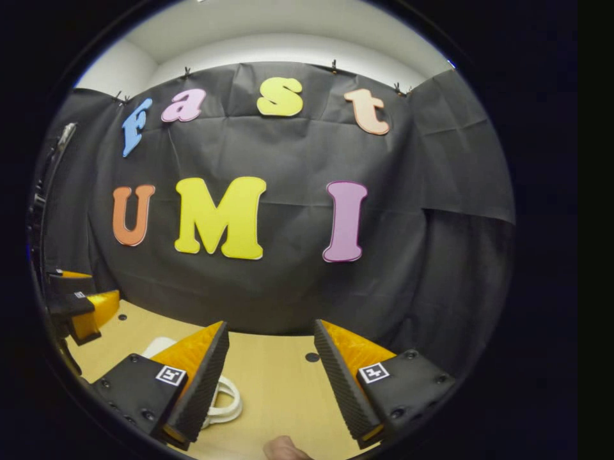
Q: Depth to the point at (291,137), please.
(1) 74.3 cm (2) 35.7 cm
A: 1
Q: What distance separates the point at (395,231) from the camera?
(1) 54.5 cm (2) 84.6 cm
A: 2
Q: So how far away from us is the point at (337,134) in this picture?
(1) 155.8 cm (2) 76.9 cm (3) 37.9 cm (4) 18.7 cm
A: 2
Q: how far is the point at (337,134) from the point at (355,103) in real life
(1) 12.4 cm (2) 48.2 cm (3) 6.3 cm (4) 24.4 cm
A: 4
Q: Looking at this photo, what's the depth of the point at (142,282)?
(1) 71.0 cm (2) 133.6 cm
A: 1
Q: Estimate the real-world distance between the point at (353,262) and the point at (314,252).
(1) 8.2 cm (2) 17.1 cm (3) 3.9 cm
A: 2
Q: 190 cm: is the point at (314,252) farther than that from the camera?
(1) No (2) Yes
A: 1
